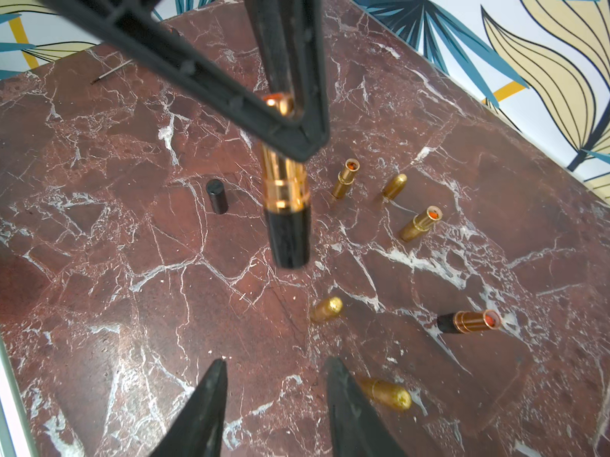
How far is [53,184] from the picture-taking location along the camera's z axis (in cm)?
29.2

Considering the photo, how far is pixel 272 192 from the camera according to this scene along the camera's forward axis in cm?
9.7

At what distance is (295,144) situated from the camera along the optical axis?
86 mm

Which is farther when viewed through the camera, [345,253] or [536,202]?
[536,202]

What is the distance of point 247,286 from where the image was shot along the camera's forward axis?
0.29 metres

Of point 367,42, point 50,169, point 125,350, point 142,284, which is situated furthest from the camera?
point 367,42

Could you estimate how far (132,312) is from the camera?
0.844 feet

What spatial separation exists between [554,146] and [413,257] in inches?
13.15

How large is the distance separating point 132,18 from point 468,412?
37.4 cm

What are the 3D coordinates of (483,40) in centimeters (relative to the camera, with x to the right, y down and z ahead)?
(28.8, -28.6, 45.3)

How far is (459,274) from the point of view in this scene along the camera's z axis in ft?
1.11

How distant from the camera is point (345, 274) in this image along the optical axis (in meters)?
0.32

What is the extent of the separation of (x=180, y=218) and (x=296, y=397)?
22.8cm

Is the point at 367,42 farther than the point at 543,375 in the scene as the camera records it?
Yes

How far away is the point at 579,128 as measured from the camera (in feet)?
1.42

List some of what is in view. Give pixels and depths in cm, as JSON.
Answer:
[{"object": "red marble counter", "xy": [114, 296], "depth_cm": 25.9}, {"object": "black cap", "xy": [217, 196], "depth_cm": 28.3}, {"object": "lipstick", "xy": [286, 185], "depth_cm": 9.6}]

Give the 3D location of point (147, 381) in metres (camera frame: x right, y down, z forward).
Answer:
(-0.155, 0.141, 0.238)

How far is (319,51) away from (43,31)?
1.975ft
